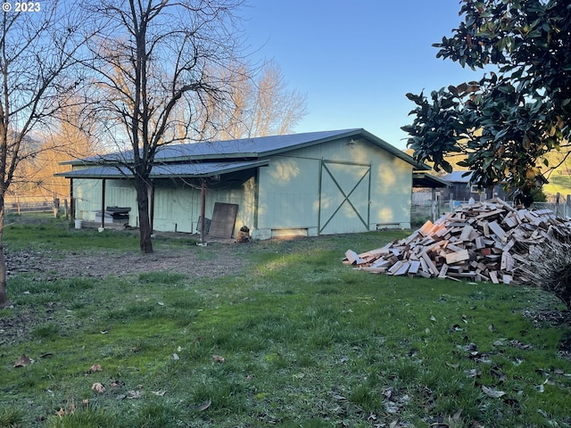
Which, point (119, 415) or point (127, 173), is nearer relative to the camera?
point (119, 415)

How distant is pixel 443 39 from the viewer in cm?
408

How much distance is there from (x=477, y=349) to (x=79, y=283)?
6454 millimetres

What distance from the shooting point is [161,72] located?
37.2ft

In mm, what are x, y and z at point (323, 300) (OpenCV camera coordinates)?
(608, 1381, 6680)

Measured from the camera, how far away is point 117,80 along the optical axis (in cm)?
1244

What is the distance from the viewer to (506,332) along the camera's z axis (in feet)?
16.7

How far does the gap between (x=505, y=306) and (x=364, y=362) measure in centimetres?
337

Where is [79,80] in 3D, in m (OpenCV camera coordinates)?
(-3.18, -2.06, 6.44)

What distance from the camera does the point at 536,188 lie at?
11.2 ft

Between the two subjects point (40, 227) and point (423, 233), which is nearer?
point (423, 233)

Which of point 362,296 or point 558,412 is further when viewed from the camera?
point 362,296

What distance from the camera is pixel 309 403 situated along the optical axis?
11.0 ft

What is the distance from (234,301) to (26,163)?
141 inches

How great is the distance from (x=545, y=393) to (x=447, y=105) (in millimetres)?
2553

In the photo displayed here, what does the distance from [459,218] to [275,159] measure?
722cm

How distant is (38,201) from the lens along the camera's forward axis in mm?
29531

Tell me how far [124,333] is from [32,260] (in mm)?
6595

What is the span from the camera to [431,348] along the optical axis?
449 centimetres

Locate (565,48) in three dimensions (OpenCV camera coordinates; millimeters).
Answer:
(2035, -1204, 3029)

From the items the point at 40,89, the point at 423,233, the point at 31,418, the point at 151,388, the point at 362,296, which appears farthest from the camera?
the point at 423,233

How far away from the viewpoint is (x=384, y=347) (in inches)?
181

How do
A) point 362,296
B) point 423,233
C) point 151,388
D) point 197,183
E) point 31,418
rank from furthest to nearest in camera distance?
point 197,183, point 423,233, point 362,296, point 151,388, point 31,418
